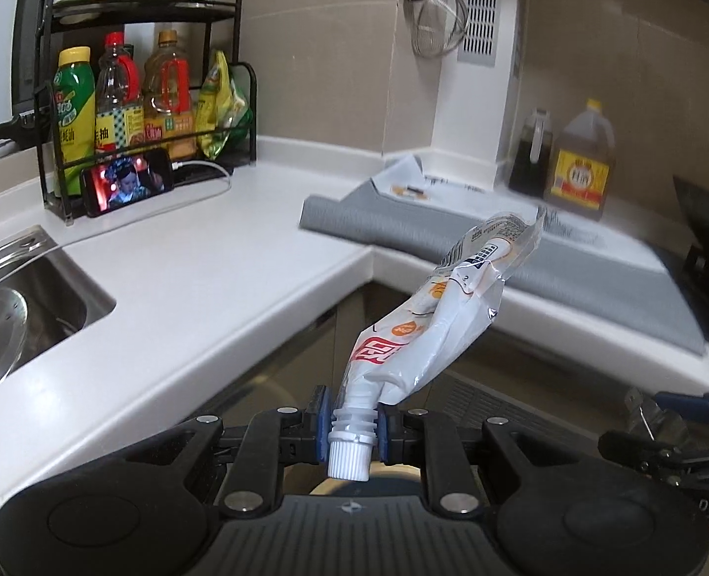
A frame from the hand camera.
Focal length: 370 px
How far does the crumpled white spout pouch at pixel (443, 316) sit from the spot at pixel (153, 54)?
a: 427 millimetres
b: 657 millimetres
b

Estimate the distance between the camera and the crumpled white spout pouch at pixel (443, 316).
a: 220 millimetres
b: 533 millimetres
c: 142 millimetres
d: 342 millimetres
c

distance from camera to the spot at pixel (347, 331)?
a: 875 millimetres
b: 216 millimetres
c: 435 millimetres
c

How far does the spot at pixel (363, 173) lie from the point of view of this shot?
a: 3432 millimetres
b: 617 millimetres
c: 1094 millimetres
d: 1937 millimetres
b

